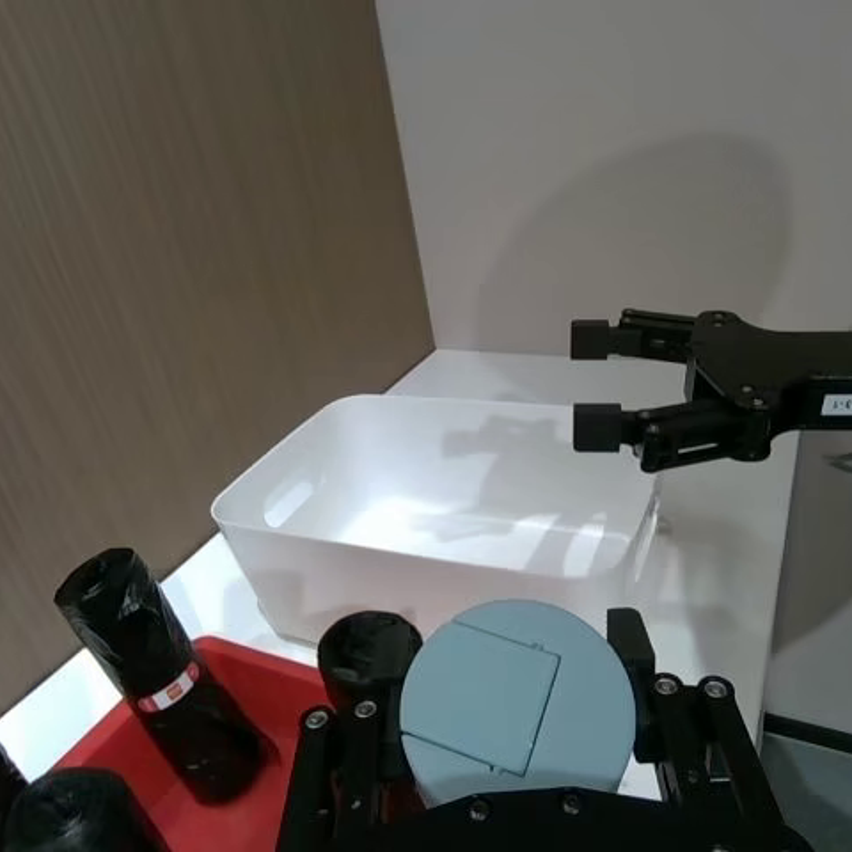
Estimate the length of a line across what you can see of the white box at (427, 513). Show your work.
True size ≈ 33.4 cm
Edges: (219, 523), (648, 503)
Size in pixels = √((648 - 219)² + (523 - 503)²) = 429 px
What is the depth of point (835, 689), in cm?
105.7
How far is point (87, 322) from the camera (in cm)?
53.0
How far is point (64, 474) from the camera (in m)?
0.525
